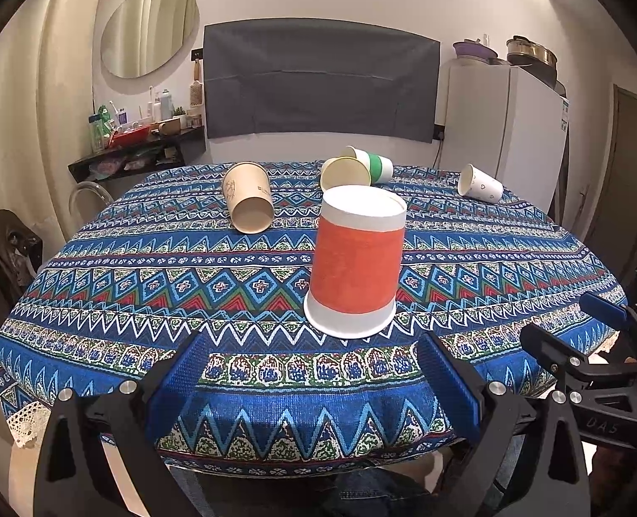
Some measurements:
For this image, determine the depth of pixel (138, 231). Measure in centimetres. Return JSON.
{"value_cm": 29.8}

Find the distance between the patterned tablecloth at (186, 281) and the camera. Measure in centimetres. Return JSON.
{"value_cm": 22.2}

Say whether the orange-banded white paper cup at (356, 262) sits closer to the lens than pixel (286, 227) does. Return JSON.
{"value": true}

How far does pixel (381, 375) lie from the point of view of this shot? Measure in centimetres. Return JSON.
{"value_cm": 15.4}

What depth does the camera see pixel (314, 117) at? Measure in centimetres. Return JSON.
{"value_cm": 109.0}

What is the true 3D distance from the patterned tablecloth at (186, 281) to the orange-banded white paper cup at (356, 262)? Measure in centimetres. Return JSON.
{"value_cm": 16.5}

